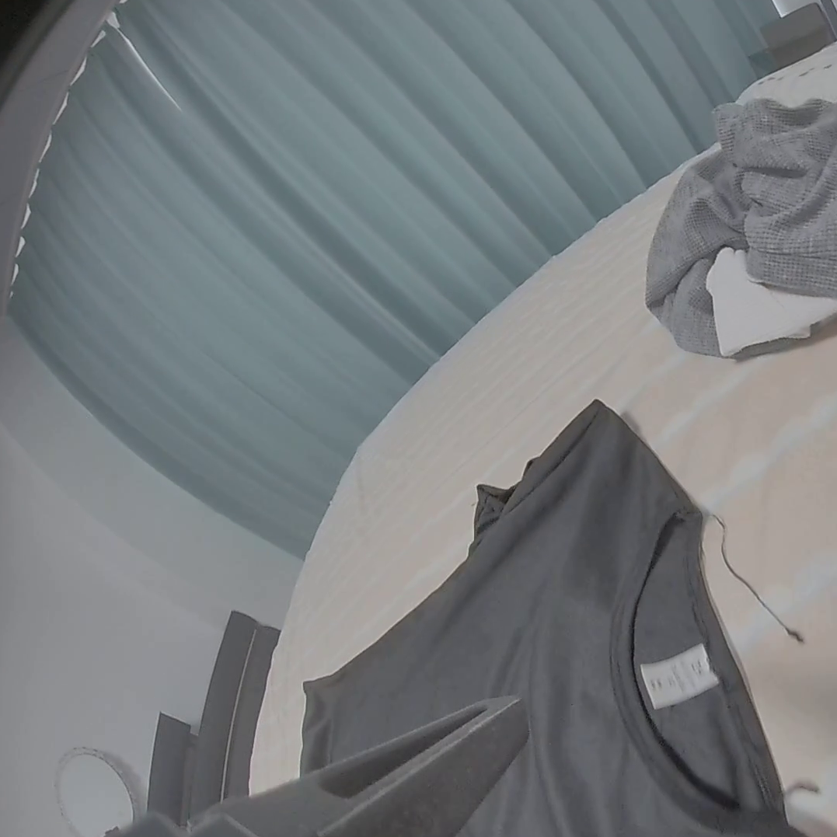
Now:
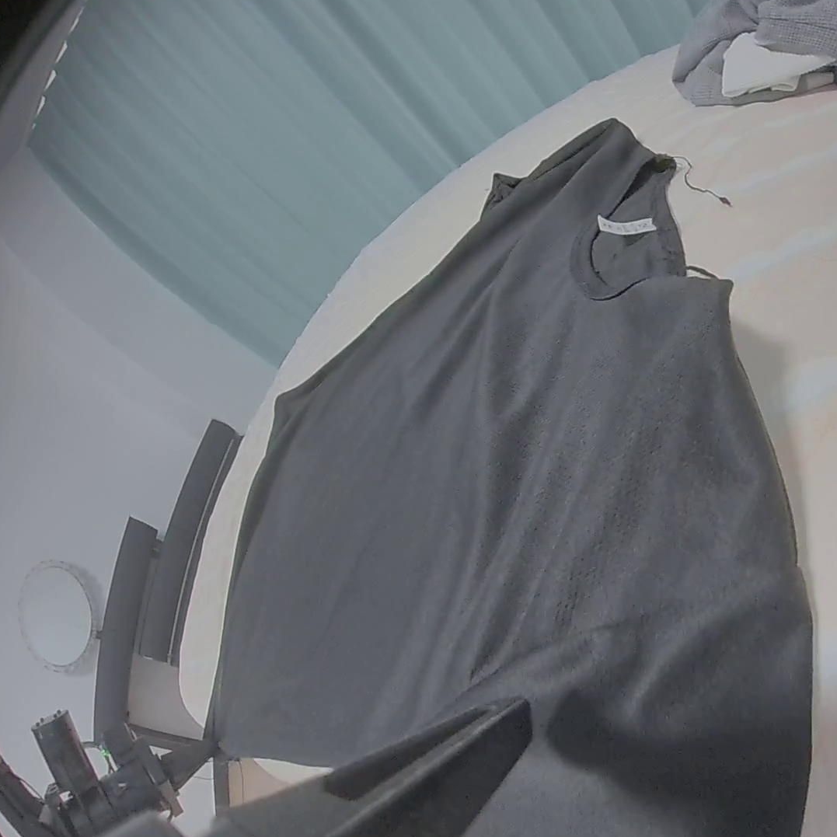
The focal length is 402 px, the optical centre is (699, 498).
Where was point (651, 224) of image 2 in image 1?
[708, 668]
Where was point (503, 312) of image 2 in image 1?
[559, 765]
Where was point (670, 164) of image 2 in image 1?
[693, 513]
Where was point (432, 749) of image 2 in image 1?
on the gripper
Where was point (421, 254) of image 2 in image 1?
[418, 522]
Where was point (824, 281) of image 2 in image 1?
out of view
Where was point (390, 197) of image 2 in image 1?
[377, 388]
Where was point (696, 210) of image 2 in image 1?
[757, 635]
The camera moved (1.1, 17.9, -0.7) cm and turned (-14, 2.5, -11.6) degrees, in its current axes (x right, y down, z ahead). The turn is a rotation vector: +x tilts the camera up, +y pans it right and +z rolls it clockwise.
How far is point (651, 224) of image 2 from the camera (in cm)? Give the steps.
In image 1: (708, 668)
Lens distortion: too large to triangulate
Estimated depth ≈ 19.5 cm
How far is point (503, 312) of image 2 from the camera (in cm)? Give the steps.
In image 1: (559, 765)
Lens distortion: too large to triangulate
Estimated depth ≈ 20.5 cm
